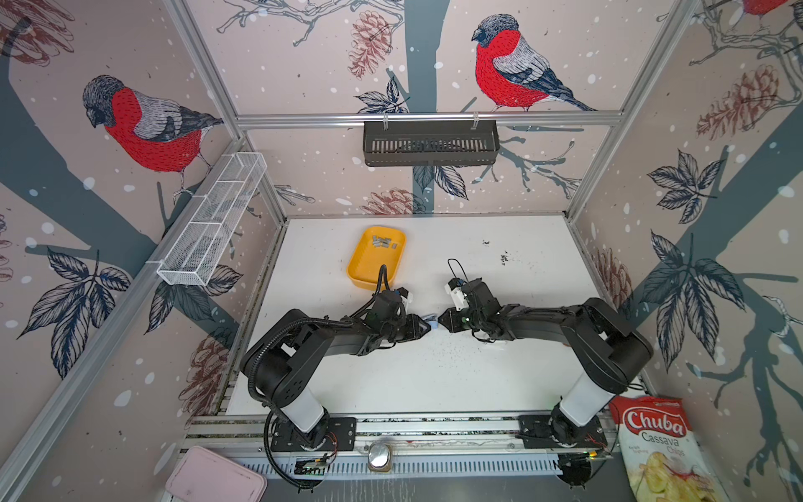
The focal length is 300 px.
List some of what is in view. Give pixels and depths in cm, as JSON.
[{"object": "aluminium base rail", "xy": [510, 444], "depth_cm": 73.2}, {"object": "white wire mesh shelf", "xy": [211, 216], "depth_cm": 80.1}, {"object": "staple strips in tray", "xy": [377, 241], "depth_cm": 114.7}, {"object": "silver round knob", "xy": [378, 451], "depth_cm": 63.3}]
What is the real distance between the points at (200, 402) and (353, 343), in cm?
52.2
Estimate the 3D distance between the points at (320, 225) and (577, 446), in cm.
106.0
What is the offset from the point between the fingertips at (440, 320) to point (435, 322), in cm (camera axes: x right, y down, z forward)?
-1.6, 0.4, -0.8
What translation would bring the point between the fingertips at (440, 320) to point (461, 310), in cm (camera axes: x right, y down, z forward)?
4.9, -4.9, -8.0
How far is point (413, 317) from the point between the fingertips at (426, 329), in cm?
11.0
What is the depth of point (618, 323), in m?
0.501
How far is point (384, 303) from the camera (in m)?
0.728
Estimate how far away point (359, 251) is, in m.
1.080
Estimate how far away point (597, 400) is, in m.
0.546
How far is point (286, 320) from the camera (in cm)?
51.0
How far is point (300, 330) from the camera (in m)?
0.528
